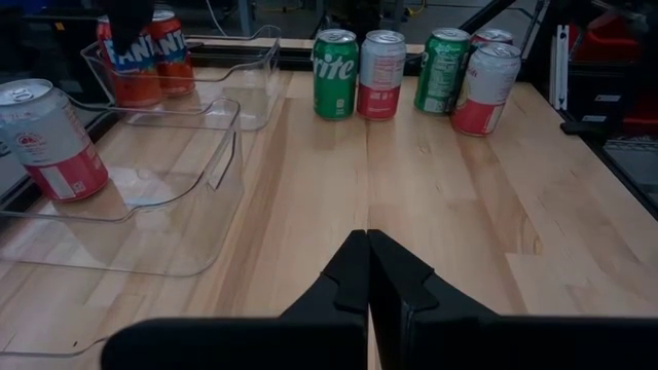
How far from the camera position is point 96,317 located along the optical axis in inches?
11.09

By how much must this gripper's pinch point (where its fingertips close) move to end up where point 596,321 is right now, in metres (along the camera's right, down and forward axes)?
(0.018, -0.005, -0.075)

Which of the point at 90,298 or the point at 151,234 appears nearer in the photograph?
the point at 90,298

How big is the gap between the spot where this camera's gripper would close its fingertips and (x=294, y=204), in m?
0.286

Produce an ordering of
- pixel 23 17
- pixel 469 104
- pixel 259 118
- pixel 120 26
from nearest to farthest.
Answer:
pixel 120 26 < pixel 469 104 < pixel 259 118 < pixel 23 17

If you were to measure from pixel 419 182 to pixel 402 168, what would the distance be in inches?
1.33

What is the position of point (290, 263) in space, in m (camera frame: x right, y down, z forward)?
(-0.040, 0.074, 0.329)

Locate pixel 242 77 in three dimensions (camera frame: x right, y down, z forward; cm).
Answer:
(-13.8, -17.1, 51.4)

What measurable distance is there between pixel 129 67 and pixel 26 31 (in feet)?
7.771

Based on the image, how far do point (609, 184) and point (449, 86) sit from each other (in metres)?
0.249

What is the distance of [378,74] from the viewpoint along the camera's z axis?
0.479 metres

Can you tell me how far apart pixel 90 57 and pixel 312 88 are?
1.109 feet

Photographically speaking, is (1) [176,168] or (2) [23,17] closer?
(1) [176,168]

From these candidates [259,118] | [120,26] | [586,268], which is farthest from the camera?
[259,118]

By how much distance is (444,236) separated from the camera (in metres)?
0.360

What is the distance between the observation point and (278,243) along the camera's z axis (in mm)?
348

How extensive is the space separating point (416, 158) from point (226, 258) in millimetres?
282

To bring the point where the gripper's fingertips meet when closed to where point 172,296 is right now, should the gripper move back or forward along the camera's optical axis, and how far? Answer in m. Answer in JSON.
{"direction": "forward", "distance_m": 0.189}

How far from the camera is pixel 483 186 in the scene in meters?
0.424

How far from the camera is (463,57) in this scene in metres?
0.482

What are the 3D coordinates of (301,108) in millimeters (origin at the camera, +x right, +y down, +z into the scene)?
(-50, -134, 559)

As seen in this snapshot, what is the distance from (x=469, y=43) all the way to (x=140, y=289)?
514 millimetres

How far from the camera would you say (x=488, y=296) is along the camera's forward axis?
307 mm

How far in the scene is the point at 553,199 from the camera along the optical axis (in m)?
0.409

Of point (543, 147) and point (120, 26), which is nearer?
point (120, 26)

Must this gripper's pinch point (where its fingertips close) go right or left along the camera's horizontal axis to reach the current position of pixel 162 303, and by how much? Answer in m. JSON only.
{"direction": "left", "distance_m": 0.159}

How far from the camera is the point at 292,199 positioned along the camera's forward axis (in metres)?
0.396
